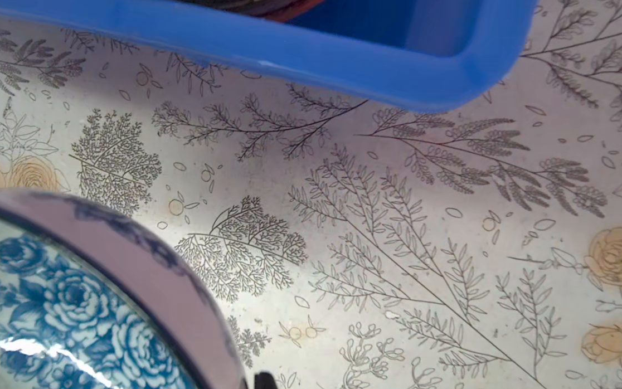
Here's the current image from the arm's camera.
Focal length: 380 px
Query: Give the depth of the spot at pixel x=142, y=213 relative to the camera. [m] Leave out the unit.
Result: 0.212
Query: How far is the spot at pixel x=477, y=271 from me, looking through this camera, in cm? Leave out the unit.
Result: 20.8
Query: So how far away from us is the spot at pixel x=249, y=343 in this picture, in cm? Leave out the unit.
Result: 21.8
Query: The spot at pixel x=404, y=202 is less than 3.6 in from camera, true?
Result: no
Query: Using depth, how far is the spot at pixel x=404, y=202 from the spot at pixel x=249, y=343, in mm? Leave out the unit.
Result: 114
